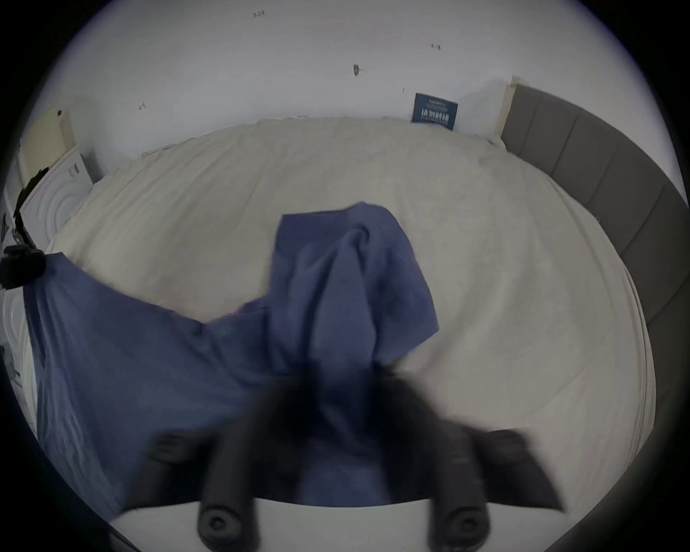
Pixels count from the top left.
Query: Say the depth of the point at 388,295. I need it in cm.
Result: 11.8 cm.
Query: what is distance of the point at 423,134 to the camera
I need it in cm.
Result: 40.1 cm.
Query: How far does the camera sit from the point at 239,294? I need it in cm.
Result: 12.1 cm.
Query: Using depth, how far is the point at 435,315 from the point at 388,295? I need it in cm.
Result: 3.0 cm.
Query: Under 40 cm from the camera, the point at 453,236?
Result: Yes.
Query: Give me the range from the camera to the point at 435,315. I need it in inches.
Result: 4.3 in.
